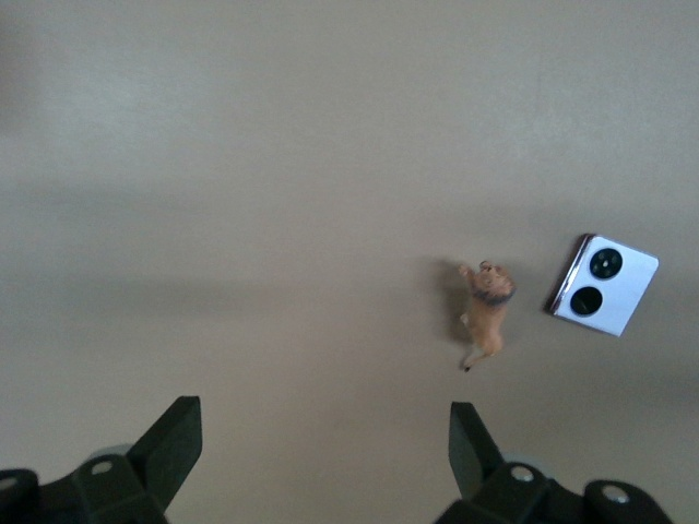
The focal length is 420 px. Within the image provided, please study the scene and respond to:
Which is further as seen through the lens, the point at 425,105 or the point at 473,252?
the point at 473,252

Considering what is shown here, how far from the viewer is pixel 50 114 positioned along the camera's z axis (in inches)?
14.49

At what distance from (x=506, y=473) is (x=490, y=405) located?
1.202 feet

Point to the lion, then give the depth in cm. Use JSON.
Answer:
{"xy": [488, 311], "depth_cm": 35.6}

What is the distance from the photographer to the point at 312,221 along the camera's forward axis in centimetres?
39.4

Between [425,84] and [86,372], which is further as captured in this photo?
[86,372]

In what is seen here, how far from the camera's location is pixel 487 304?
35.1 cm

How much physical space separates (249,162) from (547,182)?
0.273 meters

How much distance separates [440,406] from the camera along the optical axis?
1.456 feet

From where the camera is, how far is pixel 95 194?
0.386 metres

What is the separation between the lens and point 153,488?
0.118 m

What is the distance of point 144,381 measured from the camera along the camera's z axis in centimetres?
43.3

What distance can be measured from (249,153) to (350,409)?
27.5cm

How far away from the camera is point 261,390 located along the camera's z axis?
437mm

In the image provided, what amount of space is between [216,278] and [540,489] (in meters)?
0.356

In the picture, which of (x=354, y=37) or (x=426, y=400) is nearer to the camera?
(x=354, y=37)

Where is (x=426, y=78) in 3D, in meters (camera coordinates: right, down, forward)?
(0.064, -0.163, 0.364)

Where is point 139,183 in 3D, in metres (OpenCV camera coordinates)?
(-0.195, -0.076, 0.384)
